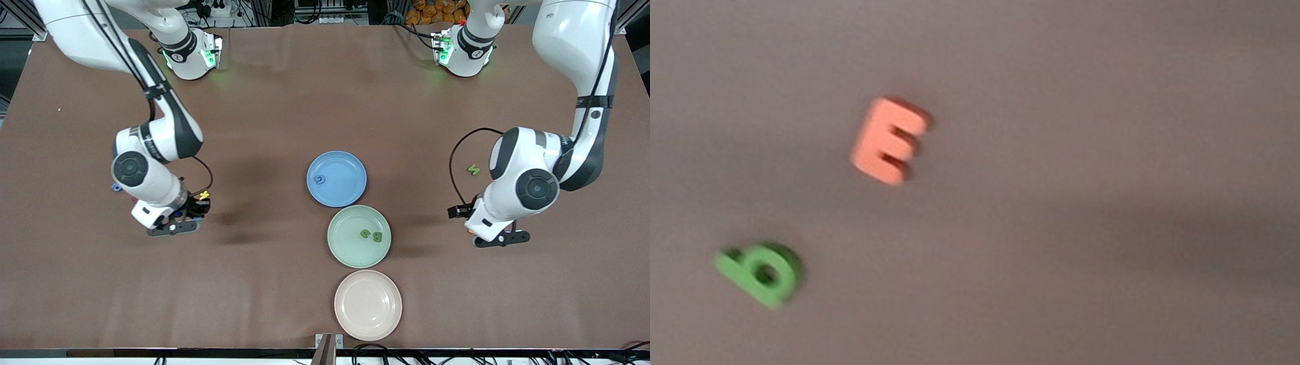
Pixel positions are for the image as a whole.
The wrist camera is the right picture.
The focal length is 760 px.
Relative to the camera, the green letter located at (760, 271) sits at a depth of 32.5 cm.
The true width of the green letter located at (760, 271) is 3.1 cm.
